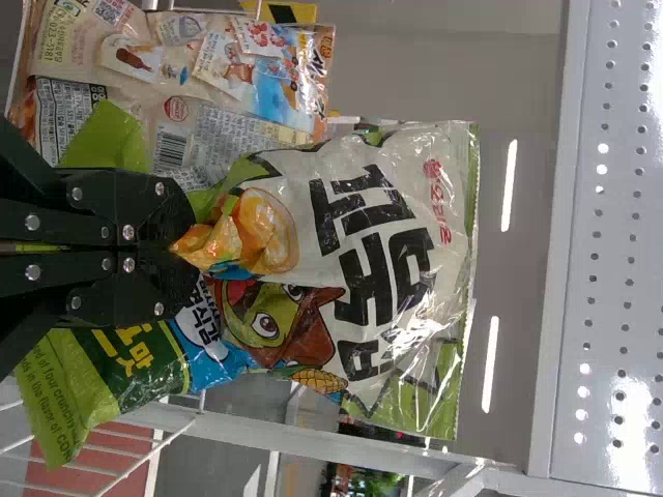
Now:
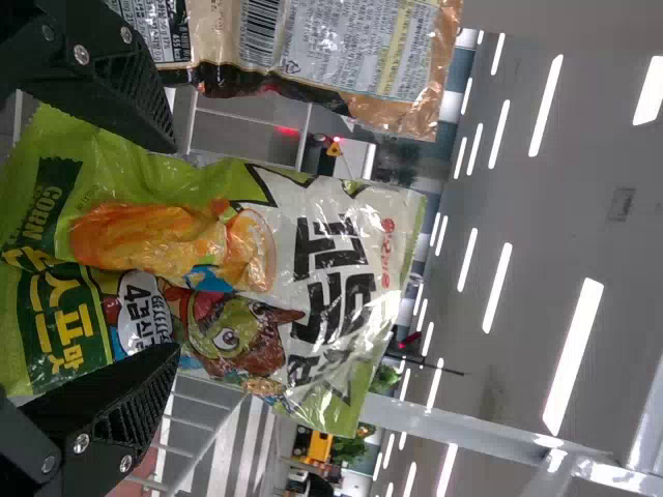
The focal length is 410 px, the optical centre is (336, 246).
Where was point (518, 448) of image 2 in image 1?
[433, 465]
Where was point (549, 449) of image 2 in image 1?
[461, 464]
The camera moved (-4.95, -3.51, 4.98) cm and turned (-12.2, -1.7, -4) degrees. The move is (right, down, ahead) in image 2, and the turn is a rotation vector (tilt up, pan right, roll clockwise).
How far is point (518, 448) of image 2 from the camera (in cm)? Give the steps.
Match in image 1: (433, 465)
Lens distortion: small
With the camera's turn undone = (433, 465) rotated by (12.2, 1.7, 4) degrees = (426, 370)
Parallax in x = 426 - 518 = -92 px
Pixels from centre = 426 - 336 = 90 px
Depth = (focal length * move right - pixels from centre * move ahead) / parallax = (410 * (-4.95) - 90 * 4.98) / (-92) = (-2029.5 - 448.2) / (-92) = -2477.7 / (-92) = 26.9 cm
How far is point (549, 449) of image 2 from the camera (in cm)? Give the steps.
Match in image 1: (461, 464)
Lens distortion: small
With the camera's turn undone = (461, 464) rotated by (12.2, 1.7, 4) degrees = (452, 371)
Parallax in x = 452 - 549 = -97 px
Pixels from centre = 452 - 336 = 116 px
Depth = (focal length * move right - pixels from centre * move ahead) / parallax = (410 * (-4.95) - 116 * 4.98) / (-97) = (-2029.5 - 577.68) / (-97) = -2607.18 / (-97) = 26.9 cm
